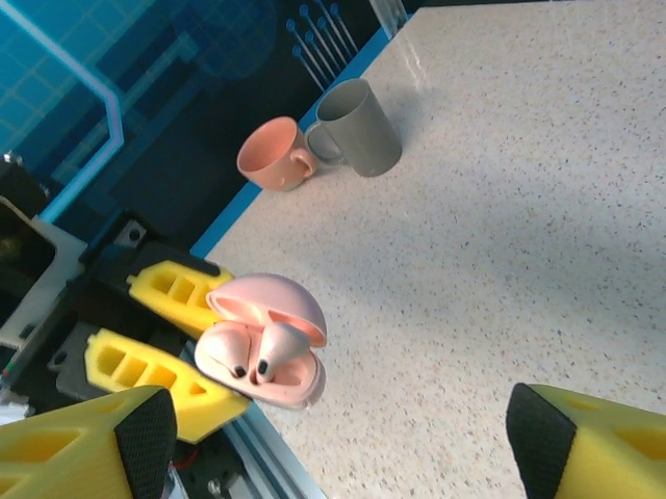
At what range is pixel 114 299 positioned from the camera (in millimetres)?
187

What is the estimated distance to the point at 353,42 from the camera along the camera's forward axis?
0.816 meters

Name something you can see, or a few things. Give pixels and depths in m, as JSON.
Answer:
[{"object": "case", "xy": [295, 389], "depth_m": 0.139}]

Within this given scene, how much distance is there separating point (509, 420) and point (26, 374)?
17.6cm

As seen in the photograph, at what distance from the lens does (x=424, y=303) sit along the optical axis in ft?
1.463

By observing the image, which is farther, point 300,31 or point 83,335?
point 300,31

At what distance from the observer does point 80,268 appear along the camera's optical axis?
0.623ft

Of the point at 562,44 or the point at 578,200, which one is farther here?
the point at 562,44

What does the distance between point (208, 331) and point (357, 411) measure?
30.9 cm

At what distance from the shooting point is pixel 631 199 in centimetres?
39.0

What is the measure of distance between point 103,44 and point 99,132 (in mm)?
123

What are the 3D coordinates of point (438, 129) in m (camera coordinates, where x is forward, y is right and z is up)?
(0.578, 0.148, 0.177)

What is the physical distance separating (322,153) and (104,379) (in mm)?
507

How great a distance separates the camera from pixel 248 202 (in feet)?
2.434

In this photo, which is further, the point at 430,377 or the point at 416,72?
the point at 416,72

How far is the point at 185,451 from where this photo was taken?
48.1 centimetres

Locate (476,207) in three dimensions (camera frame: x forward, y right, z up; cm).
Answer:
(47.6, 16.6, 5.4)

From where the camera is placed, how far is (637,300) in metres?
0.343
